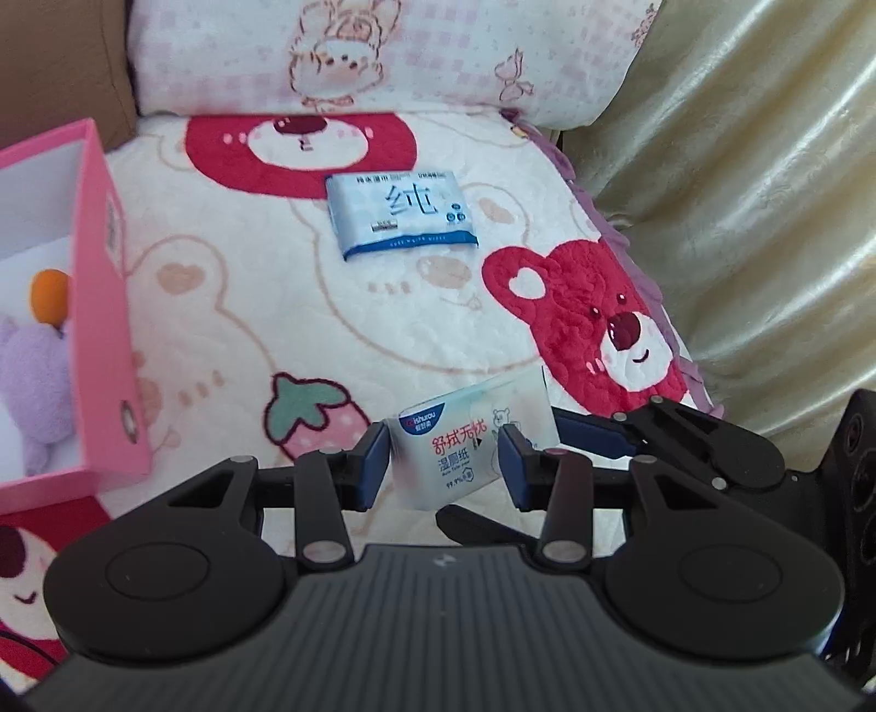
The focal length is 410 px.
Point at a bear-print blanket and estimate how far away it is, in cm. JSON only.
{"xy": [247, 329], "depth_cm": 25.7}
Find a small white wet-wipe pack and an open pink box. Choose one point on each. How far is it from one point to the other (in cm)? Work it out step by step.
Small white wet-wipe pack: at (466, 438), depth ≈ 15.3 cm
Open pink box: at (104, 329), depth ≈ 16.4 cm
Gap across the image ≈ 19.4 cm
Depth gap = 16.4 − 15.3 = 1.1 cm
Distance = √(gap across the image² + depth gap²) = √(19.4² + 1.1²) = 19.4 cm
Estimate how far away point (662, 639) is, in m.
0.038
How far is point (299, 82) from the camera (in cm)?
31.0
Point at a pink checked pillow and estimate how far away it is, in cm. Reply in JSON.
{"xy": [356, 55], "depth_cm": 31.0}
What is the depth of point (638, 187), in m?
0.694
